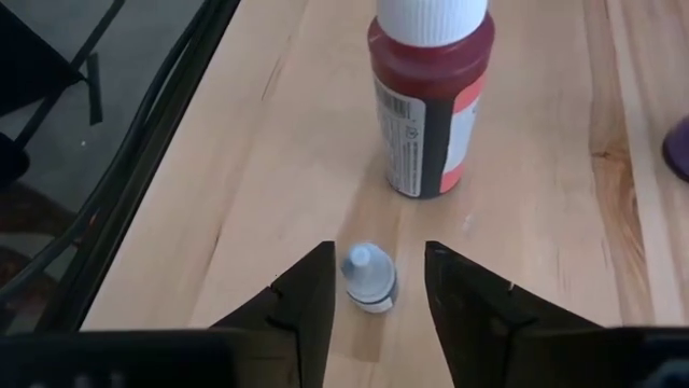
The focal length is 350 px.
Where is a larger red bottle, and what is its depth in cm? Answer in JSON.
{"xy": [432, 36], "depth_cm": 8.3}
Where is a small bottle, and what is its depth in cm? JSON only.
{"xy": [369, 271], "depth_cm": 10.4}
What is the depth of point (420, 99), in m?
0.10
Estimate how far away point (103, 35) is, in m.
1.61
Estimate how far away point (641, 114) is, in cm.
16.1
